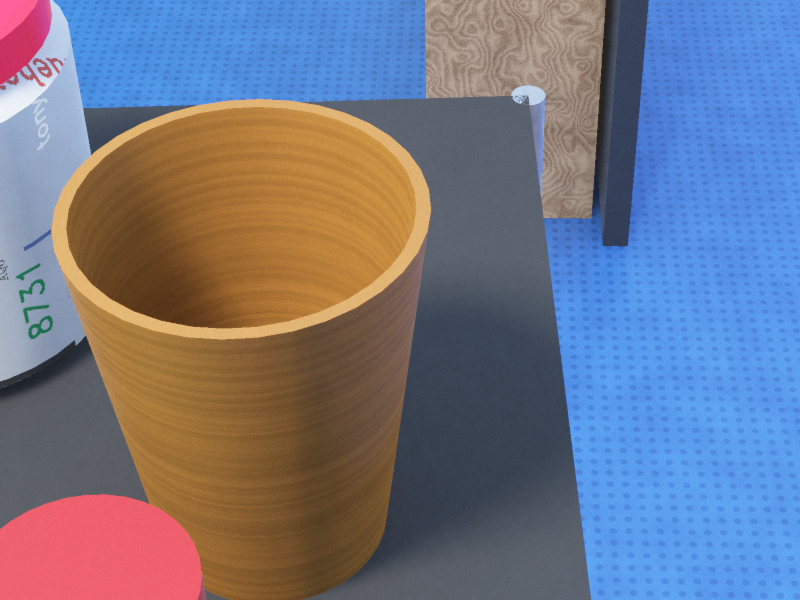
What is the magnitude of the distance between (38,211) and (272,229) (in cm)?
6.4

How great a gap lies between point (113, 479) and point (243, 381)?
0.347 feet

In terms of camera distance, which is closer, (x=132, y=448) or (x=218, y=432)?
(x=218, y=432)

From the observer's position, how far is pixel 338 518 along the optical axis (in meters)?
0.39

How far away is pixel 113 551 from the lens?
22.1 centimetres

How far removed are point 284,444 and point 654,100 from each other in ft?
8.36

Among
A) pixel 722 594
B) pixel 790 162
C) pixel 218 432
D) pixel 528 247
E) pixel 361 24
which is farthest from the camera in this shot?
pixel 361 24

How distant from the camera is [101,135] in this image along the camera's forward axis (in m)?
0.54

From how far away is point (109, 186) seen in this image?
0.38 meters

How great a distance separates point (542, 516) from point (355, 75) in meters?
2.53

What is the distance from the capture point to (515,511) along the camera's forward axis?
1.393ft

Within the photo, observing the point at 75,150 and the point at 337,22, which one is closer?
the point at 75,150

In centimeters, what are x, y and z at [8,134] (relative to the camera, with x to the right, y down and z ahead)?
(-9.2, -3.9, 41.0)

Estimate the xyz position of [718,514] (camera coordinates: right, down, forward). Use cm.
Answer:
(40.0, 26.9, 218.6)

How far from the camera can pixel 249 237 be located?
16.05 inches

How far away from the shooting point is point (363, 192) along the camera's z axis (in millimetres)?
389

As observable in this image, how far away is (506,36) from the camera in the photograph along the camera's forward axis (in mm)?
2408

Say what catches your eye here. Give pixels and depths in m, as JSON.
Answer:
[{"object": "cup", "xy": [266, 399], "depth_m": 0.347}]
